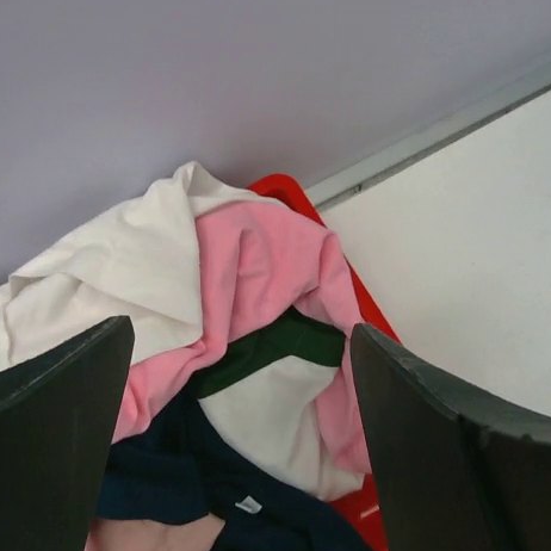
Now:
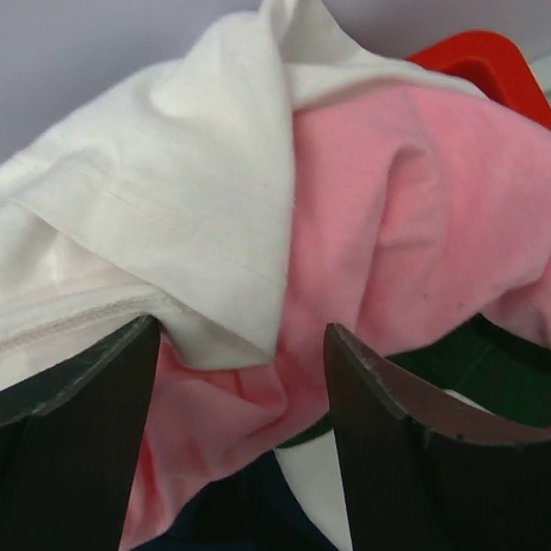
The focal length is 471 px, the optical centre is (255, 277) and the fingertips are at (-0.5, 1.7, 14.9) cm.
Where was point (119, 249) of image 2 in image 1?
[119, 289]
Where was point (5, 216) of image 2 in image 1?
[57, 279]
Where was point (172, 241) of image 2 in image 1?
[144, 283]
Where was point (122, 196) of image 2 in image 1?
[117, 265]
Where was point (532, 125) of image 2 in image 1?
[302, 217]
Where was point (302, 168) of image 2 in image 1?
[201, 242]
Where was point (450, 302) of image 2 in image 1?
[277, 301]
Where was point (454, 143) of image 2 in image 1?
[269, 227]
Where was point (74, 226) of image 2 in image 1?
[95, 281]
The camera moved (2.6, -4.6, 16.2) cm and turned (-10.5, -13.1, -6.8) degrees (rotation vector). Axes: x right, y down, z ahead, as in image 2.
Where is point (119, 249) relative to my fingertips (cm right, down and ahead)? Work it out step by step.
Match in image 1: (119, 289)
Lens distortion: small
With the camera's turn undone = (119, 289) rotated by (10.5, 13.1, 6.8) degrees = (234, 193)
Shift in x = 234 - 119 = 115 px
Pixels from centre = 234 - 255 = -21 px
Depth = (focal length · move right - pixels from centre · move ahead) / shift = (471 · 2.6 - (-21) · 16.2) / 115 = (1224.6 - (-340.2)) / 115 = 1564.8 / 115 = 13.6 cm
Right of the camera = (x - centre x) · depth / focal length = (119 - 255) · 13.6 / 471 = -3.9 cm
Down from the camera = (y - centre y) · depth / focal length = (249 - 277) · 13.6 / 471 = -0.8 cm
From the fingertips = (right, down, depth) - fingertips = (-3.9, -0.8, 13.6) - (-0.5, 1.7, 14.9) = (-3.4, -2.5, -1.3) cm
Between the fingers? no
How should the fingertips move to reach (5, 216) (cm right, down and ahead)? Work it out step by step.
Match in image 1: (57, 279)
Lens distortion: small
With the camera's turn undone = (57, 279) rotated by (10.5, 13.1, 6.8) degrees = (178, 178)
Shift in x = 178 - 5 = 173 px
Pixels from centre = 178 - 255 = -77 px
Depth = (focal length · move right - pixels from centre · move ahead) / shift = (471 · 2.6 - (-77) · 16.2) / 173 = (1224.6 - (-1247.4)) / 173 = 2472 / 173 = 14.3 cm
Right of the camera = (x - centre x) · depth / focal length = (5 - 255) · 14.3 / 471 = -7.6 cm
Down from the camera = (y - centre y) · depth / focal length = (216 - 277) · 14.3 / 471 = -1.9 cm
From the fingertips = (right, down, depth) - fingertips = (-7.6, -1.9, 14.3) - (-0.5, 1.7, 14.9) = (-7.1, -3.6, -0.6) cm
Between the fingers? no
